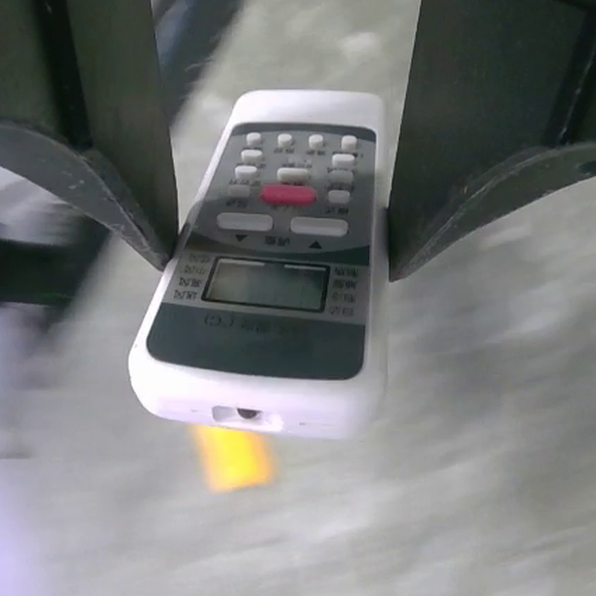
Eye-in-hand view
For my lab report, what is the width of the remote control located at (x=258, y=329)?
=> About 51 millimeters, judging by the image.
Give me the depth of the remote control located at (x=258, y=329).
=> Maybe 116 millimeters.
